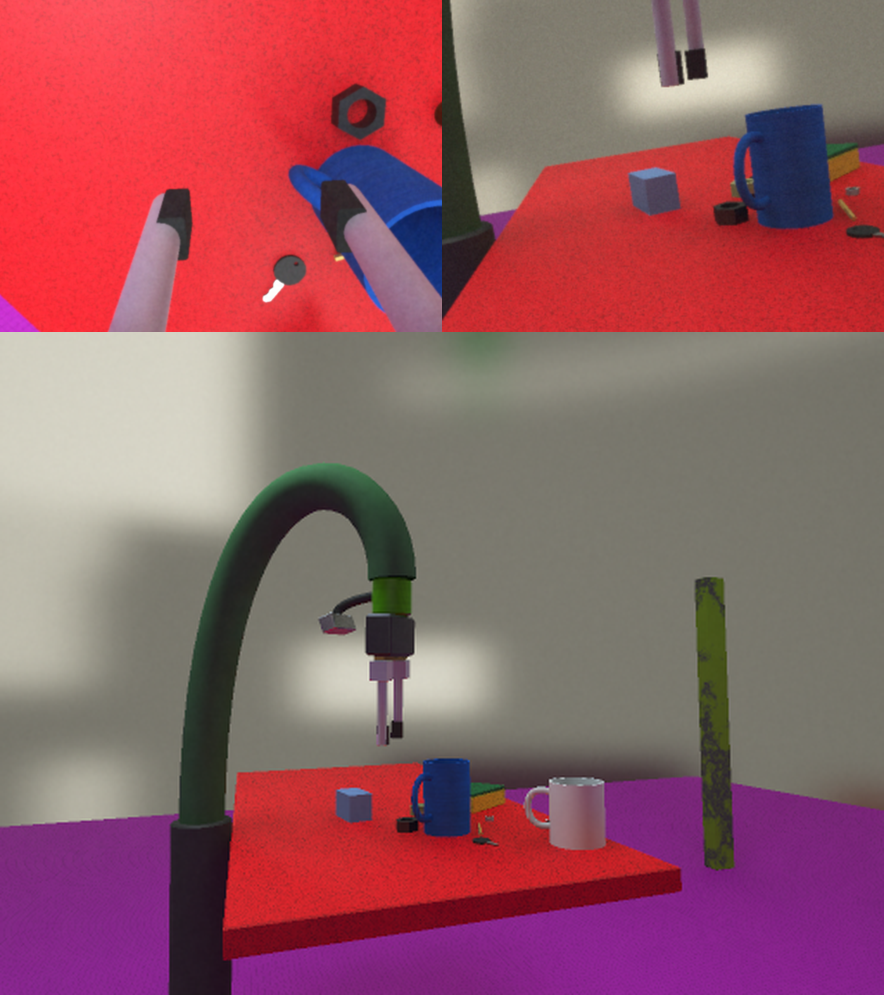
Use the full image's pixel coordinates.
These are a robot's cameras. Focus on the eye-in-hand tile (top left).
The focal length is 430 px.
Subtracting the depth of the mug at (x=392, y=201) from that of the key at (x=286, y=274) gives 0.12 m.
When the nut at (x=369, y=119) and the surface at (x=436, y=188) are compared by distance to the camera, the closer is the surface at (x=436, y=188).
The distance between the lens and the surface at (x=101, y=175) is 0.31 m.
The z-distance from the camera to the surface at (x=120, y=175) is 0.31 m.
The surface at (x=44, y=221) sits 0.32 m from the camera.
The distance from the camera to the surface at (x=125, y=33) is 0.28 m.
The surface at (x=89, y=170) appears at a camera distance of 0.31 m.
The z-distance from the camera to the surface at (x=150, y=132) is 0.30 m.
